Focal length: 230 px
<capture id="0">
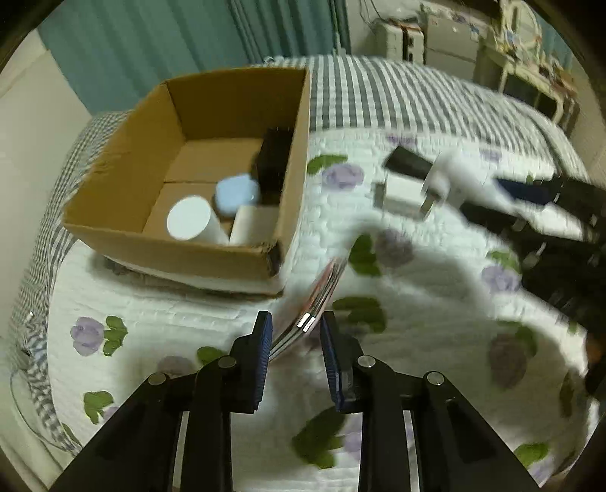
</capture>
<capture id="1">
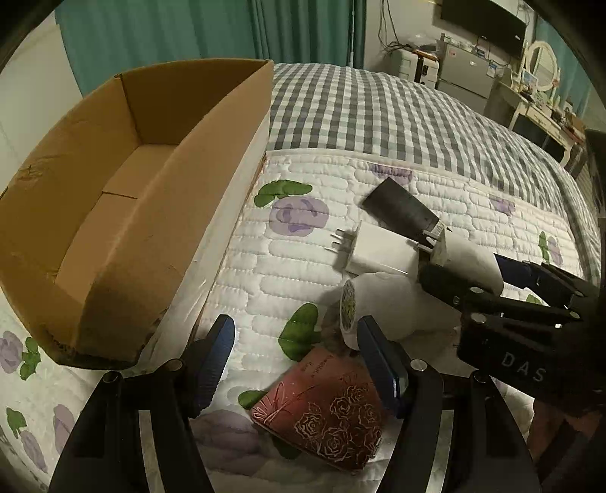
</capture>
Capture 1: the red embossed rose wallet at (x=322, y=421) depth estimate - 9.6 cm
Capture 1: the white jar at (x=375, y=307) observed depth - 12.3 cm
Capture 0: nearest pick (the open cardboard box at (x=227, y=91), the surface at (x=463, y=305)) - The surface at (x=463, y=305)
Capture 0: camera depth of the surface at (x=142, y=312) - 18.6 cm
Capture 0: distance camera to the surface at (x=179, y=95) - 21.7 cm
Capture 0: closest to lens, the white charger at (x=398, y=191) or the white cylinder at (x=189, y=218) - The white cylinder
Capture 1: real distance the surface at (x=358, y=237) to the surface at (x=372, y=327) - 7.9 cm
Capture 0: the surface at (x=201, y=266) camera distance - 12.8 cm
